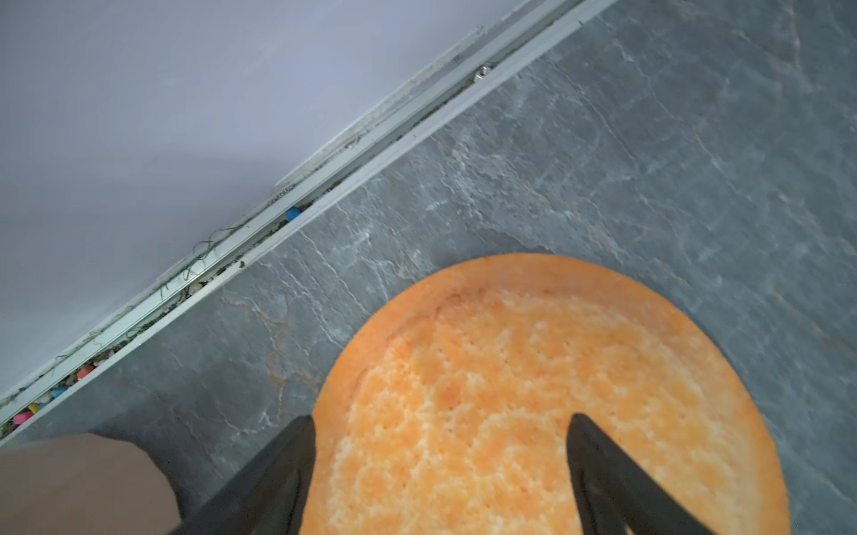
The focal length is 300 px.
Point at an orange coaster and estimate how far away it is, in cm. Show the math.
Pixel: (519, 340)
Opposite edges: (320, 394), (747, 394)
Size in the image = 747 - 320 = 427 px
Actual size ≈ 19.8 cm
Distance = focal length · actual size / size in the image = 300 · 19.8 / 427 = 13.9 cm
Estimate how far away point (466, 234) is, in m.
0.16
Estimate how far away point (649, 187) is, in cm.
15.2
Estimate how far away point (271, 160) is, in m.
0.18
